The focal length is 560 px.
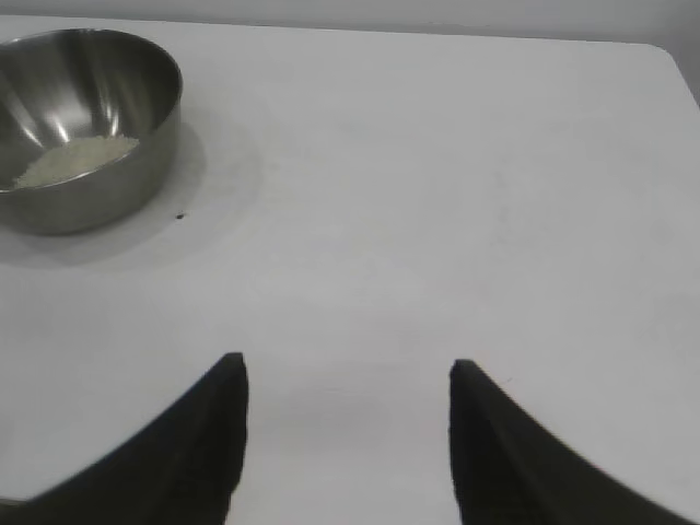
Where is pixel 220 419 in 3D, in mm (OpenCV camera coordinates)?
(-23, 29, 97)

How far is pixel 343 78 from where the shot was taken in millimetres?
542

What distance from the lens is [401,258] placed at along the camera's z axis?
1.312ft

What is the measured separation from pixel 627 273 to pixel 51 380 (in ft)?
1.250

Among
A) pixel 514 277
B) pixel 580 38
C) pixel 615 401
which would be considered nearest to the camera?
pixel 615 401

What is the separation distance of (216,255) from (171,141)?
8.8 cm

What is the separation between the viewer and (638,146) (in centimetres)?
47.5

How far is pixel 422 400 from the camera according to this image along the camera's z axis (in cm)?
33.7

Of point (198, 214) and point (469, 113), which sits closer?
point (198, 214)

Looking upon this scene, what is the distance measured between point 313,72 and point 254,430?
353 millimetres

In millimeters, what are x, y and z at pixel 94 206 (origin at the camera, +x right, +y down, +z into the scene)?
(-176, -30, 384)

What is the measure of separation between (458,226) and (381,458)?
0.180 metres

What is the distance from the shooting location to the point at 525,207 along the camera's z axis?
1.416ft

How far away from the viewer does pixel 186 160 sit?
1.535ft

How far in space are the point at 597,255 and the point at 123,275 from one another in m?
0.335

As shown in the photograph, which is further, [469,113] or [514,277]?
[469,113]

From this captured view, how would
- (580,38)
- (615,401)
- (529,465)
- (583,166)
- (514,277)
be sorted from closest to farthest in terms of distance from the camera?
(529,465) → (615,401) → (514,277) → (583,166) → (580,38)

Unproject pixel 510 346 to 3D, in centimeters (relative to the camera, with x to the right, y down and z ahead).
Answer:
(9.9, 6.1, 35.7)

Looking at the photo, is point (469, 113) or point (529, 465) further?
point (469, 113)

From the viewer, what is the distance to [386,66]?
55.5 centimetres

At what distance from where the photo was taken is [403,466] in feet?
1.033

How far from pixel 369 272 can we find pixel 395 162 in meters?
0.117

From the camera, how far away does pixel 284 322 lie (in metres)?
0.368
